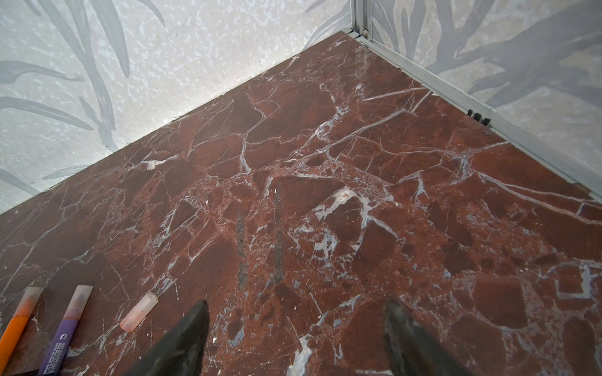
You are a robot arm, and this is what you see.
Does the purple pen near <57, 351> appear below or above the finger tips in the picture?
below

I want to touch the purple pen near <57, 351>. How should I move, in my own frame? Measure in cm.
left 26.0 centimetres; down 16.9 centimetres; forward 7.5 centimetres

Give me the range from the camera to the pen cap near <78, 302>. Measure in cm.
~26.1 centimetres

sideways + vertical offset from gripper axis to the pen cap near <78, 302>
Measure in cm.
left 26.3 centimetres; down 14.6 centimetres

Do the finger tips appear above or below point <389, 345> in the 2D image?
above

